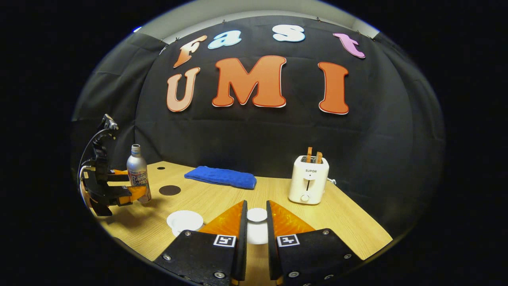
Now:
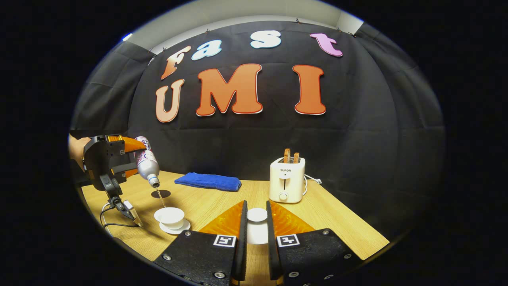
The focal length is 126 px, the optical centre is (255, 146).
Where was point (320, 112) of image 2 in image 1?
[343, 111]
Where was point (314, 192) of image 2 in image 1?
[331, 193]
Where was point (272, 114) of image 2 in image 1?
[294, 109]
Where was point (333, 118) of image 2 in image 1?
[355, 120]
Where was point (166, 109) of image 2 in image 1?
[179, 98]
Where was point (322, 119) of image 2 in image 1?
[344, 119]
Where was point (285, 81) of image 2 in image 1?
[309, 77]
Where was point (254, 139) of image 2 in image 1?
[275, 135]
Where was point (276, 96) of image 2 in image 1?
[300, 91]
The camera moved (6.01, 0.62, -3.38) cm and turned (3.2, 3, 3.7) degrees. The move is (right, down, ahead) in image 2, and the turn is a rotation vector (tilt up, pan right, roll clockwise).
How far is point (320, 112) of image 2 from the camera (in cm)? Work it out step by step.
In image 1: (343, 111)
Lens distortion: too large to triangulate
Depth by eye ≈ 52.6 cm
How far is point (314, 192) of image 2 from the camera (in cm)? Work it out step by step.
In image 1: (331, 193)
Lens distortion: too large to triangulate
Depth by eye ≈ 45.8 cm
